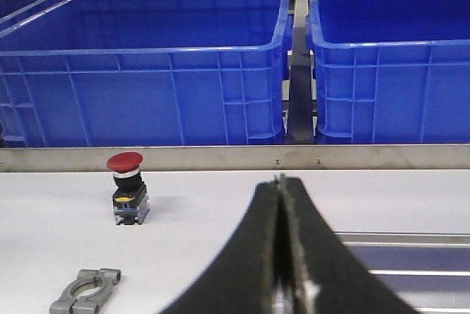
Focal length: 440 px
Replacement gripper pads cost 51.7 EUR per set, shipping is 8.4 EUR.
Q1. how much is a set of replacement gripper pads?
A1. 51.7 EUR

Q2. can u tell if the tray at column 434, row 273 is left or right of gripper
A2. right

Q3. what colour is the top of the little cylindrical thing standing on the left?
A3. Its top is red.

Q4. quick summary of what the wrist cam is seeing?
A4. A pale work surface with a small dark cylindrical item and a grey metal-looking part on the left, blue bins behind, and a blurry dark gripper in front.

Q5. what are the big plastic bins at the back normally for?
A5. Storing or sorting items

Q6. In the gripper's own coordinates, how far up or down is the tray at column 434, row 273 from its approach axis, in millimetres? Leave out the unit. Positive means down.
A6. +221

